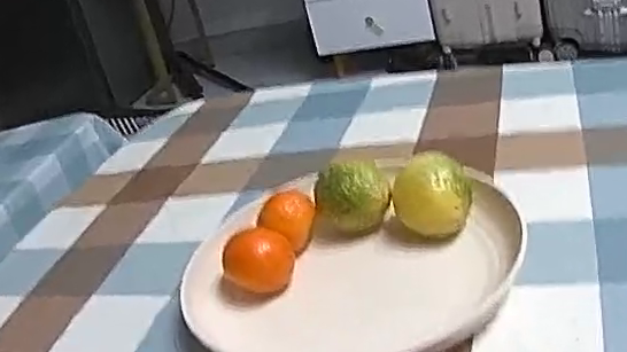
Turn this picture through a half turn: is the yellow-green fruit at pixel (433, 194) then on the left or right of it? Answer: Left
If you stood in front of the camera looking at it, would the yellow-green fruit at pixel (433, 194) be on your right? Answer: No
